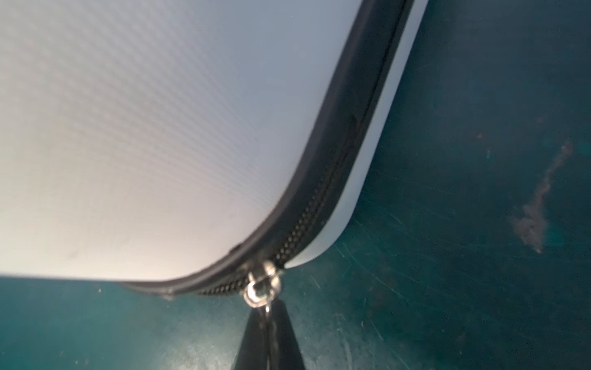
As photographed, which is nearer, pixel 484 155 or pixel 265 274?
pixel 265 274

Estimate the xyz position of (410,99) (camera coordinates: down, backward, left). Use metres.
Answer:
(-0.055, -0.193, -0.075)

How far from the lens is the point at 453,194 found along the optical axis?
0.171 metres

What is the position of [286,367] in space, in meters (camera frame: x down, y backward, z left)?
(0.040, -0.069, 0.003)

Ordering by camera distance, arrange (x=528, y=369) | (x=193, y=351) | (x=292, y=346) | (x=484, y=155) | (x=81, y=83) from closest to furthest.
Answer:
(x=81, y=83)
(x=292, y=346)
(x=528, y=369)
(x=484, y=155)
(x=193, y=351)

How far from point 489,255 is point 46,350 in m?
0.350

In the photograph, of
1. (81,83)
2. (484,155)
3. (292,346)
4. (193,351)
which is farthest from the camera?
(193,351)

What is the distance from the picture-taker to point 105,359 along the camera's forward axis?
0.695 feet

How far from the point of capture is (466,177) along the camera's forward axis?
17.2 cm

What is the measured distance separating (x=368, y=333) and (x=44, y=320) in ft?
0.959

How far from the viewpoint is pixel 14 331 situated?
251 millimetres

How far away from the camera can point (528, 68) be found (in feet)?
0.580

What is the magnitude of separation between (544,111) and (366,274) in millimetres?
130

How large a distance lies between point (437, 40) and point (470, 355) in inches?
6.97

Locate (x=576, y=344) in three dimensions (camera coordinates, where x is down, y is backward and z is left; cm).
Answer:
(6.5, -14.4, -12.2)

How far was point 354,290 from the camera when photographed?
0.570 ft

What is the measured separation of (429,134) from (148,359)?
0.246m

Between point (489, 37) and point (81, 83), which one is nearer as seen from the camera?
point (81, 83)

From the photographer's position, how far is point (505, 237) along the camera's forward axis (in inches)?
6.30

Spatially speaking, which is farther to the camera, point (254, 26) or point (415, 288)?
point (415, 288)

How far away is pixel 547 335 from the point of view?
0.147 m

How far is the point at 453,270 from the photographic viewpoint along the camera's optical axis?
16.3 centimetres

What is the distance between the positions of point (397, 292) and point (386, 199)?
0.050 metres
